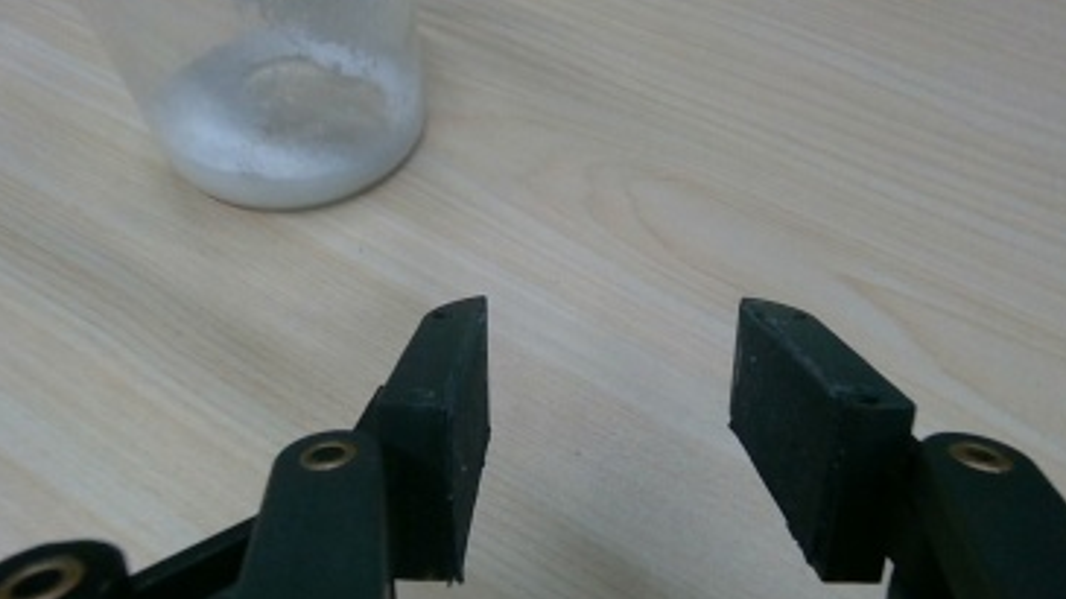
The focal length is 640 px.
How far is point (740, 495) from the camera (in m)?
0.14
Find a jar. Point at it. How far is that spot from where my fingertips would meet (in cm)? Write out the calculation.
Where the fingertips would meet: at (607, 343), depth ≈ 11.2 cm
Jar: at (290, 103), depth ≈ 15.8 cm
Forward = object depth - fingertip depth = 15.8 - 11.2 = 4.6 cm
Right of the fingertips ≈ -7.5 cm
Down from the fingertips ≈ -5.7 cm
Distance = sqrt(forward^2 + right^2 + down^2) = sqrt(4.6^2 + (-7.5)^2 + (-5.7)^2) = 10.5 cm
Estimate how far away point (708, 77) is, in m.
0.23
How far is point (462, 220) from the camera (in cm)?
18.4
